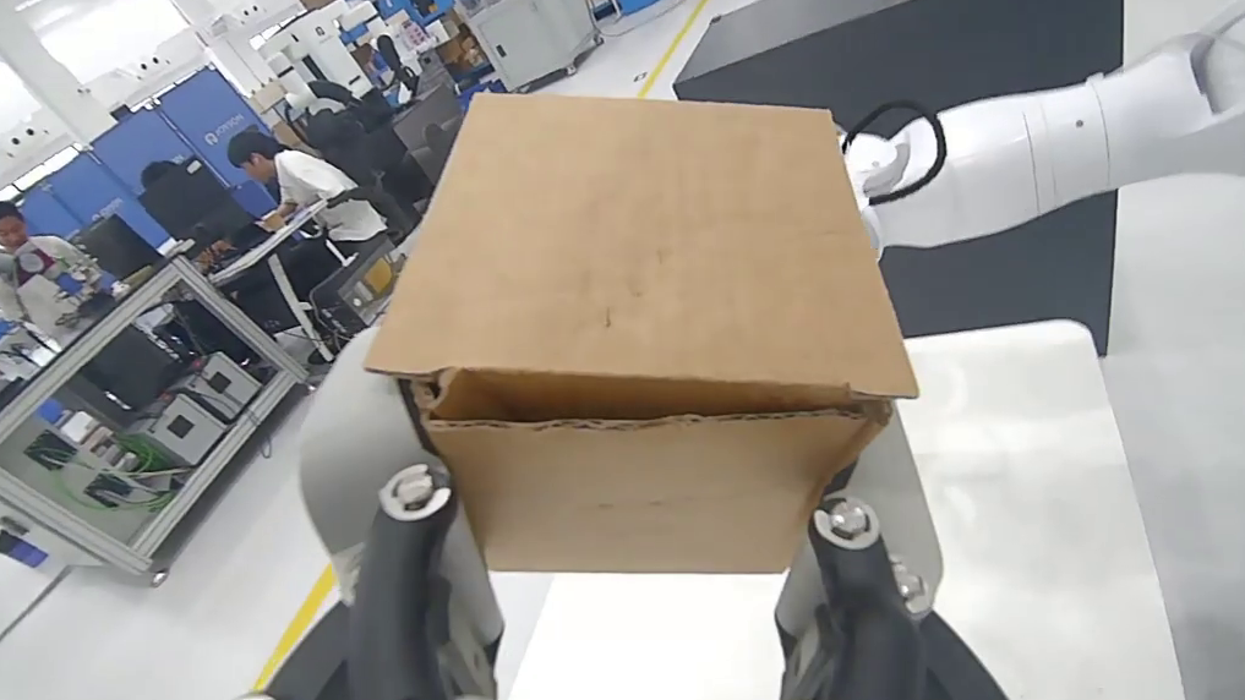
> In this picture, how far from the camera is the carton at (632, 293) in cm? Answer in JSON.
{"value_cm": 9.8}
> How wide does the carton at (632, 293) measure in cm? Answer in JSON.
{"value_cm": 8.4}
